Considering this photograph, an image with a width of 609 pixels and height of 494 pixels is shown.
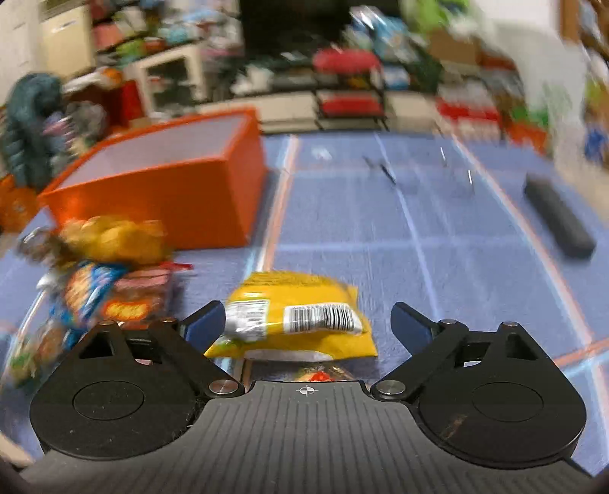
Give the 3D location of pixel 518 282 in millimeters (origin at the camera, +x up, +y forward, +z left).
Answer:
(-40, 220, -201)

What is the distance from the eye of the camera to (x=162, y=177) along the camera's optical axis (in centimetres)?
22.2

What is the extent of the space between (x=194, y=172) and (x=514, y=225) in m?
0.352

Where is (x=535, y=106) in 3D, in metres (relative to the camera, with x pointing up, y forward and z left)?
(0.773, 1.103, -1.280)

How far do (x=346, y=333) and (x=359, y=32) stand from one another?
5.222 ft

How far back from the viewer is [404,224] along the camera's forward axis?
29.4 centimetres

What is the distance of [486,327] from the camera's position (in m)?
0.192

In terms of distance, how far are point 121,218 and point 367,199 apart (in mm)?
283

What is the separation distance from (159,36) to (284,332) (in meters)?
1.999

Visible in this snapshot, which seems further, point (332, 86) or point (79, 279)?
point (332, 86)

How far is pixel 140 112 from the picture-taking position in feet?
4.941

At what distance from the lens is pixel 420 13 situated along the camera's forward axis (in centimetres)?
124.4

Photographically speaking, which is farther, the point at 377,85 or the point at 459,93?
the point at 377,85

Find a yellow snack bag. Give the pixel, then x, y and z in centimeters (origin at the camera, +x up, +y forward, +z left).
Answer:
(301, 315), at (-4.3, 16.1, 0.6)

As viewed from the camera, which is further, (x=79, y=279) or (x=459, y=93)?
(x=459, y=93)

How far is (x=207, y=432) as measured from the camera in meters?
0.044

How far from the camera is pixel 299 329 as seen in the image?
0.158 meters

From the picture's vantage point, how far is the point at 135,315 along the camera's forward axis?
0.624ft
